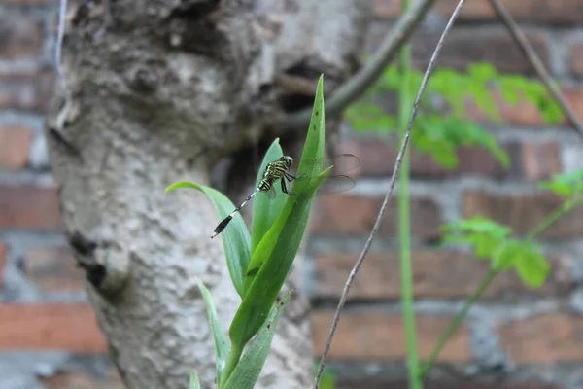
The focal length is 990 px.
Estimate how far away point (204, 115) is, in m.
0.572
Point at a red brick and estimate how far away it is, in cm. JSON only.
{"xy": [428, 277], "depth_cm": 84.0}
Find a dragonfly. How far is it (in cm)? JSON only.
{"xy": [287, 177], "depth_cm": 50.9}
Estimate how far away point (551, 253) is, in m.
0.847
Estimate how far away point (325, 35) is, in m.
0.653
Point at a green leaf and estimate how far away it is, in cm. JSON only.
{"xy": [282, 236], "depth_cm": 40.2}
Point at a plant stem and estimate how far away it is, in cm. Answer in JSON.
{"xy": [458, 320], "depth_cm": 67.1}
